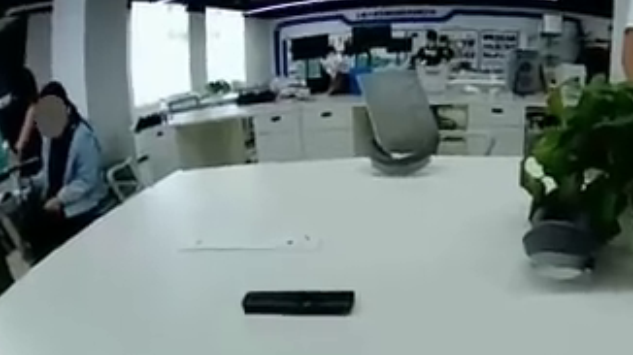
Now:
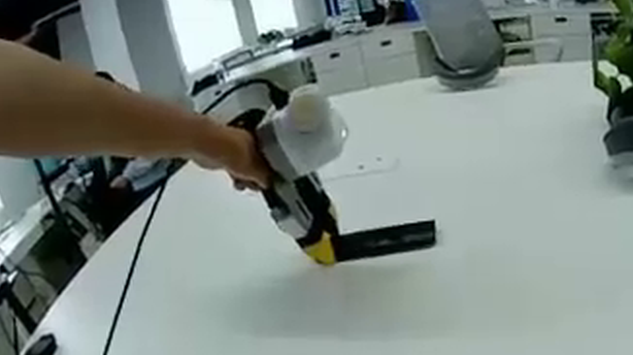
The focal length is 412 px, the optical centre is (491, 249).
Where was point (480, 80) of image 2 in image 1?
[411, 167]
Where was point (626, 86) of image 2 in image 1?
[550, 187]
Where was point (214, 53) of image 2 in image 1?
[163, 92]
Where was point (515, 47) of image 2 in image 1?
[449, 134]
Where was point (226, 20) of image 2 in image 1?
[180, 60]
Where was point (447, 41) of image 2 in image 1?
[384, 122]
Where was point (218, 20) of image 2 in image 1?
[173, 59]
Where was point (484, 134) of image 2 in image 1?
[410, 223]
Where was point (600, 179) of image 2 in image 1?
[518, 275]
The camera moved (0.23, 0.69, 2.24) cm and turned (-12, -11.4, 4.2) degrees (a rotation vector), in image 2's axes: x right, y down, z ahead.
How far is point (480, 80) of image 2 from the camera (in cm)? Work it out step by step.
Same point in image 1: (411, 167)
Lens distortion: too large to triangulate
Estimated depth: about 92.6 cm
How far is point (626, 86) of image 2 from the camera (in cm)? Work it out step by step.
Same point in image 1: (550, 187)
Lens distortion: too large to triangulate
Estimated depth: about 55.4 cm
